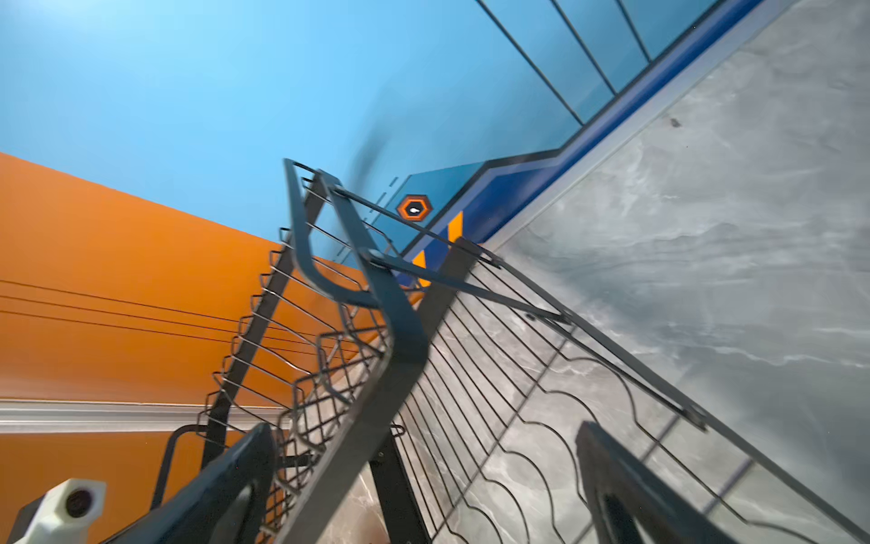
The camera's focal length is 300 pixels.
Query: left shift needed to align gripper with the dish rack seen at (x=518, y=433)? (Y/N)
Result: N
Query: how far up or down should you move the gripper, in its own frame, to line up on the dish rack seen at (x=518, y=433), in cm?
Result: It's 19.4 cm down.
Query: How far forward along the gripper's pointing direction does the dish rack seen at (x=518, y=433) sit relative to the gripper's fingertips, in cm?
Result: Something like 14.6 cm.
